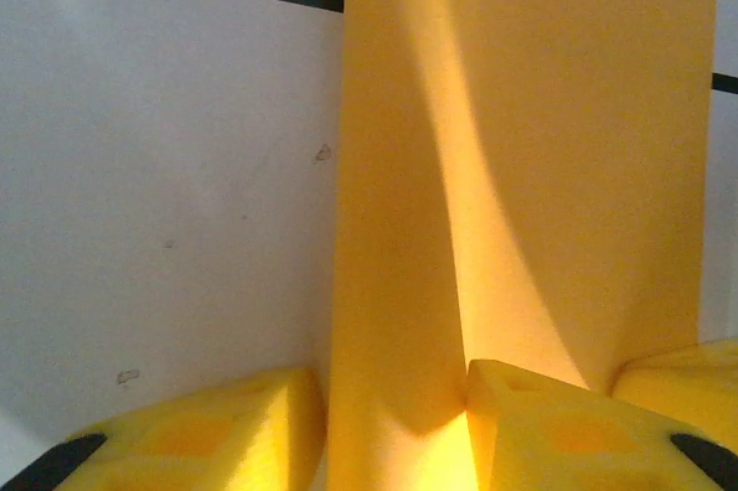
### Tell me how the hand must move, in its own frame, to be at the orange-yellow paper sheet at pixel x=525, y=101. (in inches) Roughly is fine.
Right 1 in, up 2 in, forward 1 in.

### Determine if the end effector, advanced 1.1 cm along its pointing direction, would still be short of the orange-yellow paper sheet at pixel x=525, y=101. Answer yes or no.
Yes.

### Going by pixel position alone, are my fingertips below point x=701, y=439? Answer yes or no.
No.

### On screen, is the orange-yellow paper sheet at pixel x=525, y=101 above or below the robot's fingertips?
Above.

